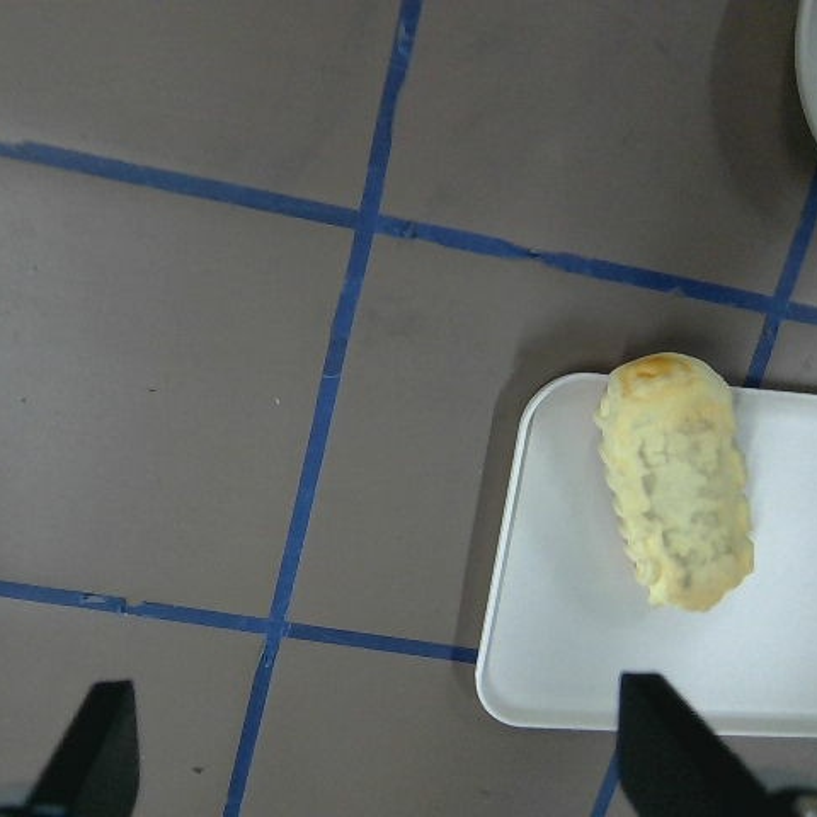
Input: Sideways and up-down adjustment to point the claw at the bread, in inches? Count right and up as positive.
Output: 6.7, 0.0
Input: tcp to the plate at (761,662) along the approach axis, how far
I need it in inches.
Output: 12.5
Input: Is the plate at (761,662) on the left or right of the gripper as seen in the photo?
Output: right
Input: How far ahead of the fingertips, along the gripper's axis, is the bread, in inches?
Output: 9.6
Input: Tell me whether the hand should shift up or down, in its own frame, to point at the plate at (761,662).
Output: down
